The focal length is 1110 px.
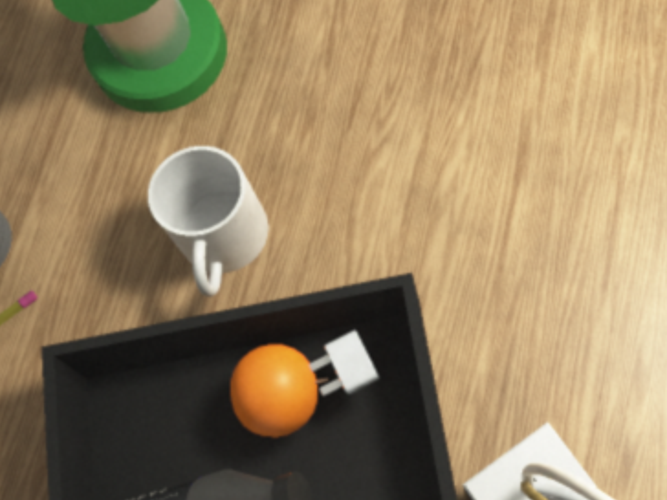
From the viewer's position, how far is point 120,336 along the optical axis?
0.909 metres

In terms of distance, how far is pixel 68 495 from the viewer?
88.5 cm

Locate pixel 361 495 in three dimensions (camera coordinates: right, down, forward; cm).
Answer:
(2.4, 19.8, 90.4)

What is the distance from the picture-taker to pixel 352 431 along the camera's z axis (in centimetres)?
92.4

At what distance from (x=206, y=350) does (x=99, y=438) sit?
0.112 metres

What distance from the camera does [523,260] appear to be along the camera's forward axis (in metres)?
0.957

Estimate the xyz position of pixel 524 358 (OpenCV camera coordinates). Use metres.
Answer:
(0.162, 0.091, 0.926)

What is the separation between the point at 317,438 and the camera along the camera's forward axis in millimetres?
927

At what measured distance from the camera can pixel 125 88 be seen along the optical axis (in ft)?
3.412

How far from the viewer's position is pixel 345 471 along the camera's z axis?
0.913 m

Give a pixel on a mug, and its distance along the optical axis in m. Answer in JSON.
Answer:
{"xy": [204, 202], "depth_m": 1.021}

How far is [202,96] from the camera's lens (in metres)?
1.066
